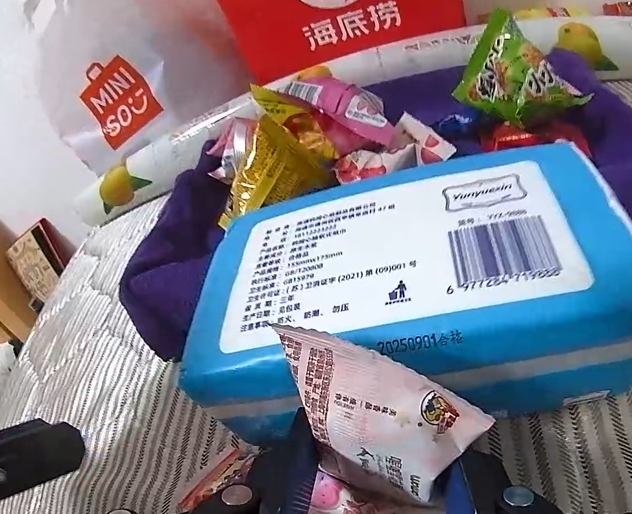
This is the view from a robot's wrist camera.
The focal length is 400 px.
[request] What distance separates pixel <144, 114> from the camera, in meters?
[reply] 0.397 meters, roughly.
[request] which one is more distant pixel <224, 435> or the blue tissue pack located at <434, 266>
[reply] Farther: pixel <224, 435>
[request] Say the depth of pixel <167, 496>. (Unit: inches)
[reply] Around 6.1 inches.
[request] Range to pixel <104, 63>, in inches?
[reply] The depth is 14.0 inches.
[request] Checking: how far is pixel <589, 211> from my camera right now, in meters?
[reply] Somewhere near 0.103 meters.
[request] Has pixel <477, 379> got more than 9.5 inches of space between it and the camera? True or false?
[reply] False
